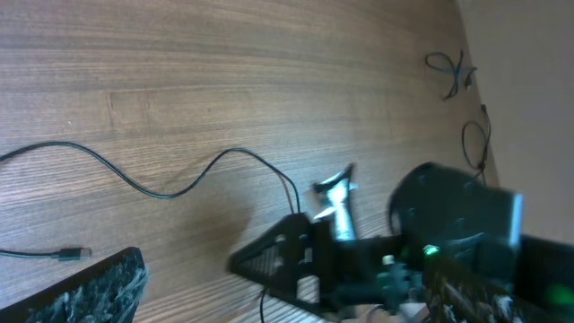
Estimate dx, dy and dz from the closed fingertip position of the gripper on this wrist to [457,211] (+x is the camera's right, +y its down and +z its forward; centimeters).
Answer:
(10.4, -0.4, 8.0)

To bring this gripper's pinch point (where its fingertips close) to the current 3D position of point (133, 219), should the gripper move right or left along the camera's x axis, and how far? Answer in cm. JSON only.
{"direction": "left", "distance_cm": 15.8}

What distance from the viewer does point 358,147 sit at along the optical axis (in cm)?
51.1

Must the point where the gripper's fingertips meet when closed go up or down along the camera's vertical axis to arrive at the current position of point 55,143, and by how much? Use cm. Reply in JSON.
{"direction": "up", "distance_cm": 5.2}

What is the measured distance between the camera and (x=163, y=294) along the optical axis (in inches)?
11.98

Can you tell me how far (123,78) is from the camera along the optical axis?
31.2 cm

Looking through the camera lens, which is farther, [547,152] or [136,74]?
[547,152]

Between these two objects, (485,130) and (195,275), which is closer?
(195,275)

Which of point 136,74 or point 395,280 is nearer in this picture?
point 395,280

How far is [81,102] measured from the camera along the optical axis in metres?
0.287

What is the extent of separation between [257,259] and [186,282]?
4.50 inches

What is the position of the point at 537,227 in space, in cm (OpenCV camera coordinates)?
(68.8, 17.9, 79.1)

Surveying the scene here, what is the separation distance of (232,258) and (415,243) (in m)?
0.162

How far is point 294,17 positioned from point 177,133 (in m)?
0.277

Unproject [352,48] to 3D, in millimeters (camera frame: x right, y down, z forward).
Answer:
(122, -212, 542)

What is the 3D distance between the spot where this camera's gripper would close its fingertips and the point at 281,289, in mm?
140

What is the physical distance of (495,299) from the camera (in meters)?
0.065

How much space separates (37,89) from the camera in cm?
26.9

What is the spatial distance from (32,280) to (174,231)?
122 mm

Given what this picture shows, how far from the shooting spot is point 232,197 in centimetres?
36.4

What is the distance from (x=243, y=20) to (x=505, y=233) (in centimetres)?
39.5

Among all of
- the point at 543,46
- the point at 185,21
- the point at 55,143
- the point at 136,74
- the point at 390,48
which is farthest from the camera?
the point at 543,46

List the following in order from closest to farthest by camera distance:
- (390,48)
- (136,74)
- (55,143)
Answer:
(55,143) < (136,74) < (390,48)

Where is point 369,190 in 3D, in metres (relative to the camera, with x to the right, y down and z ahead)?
(0.145, 0.050, 0.512)

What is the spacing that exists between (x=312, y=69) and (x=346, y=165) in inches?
6.60

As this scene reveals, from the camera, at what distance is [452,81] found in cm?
76.0

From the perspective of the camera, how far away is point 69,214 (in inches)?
10.59
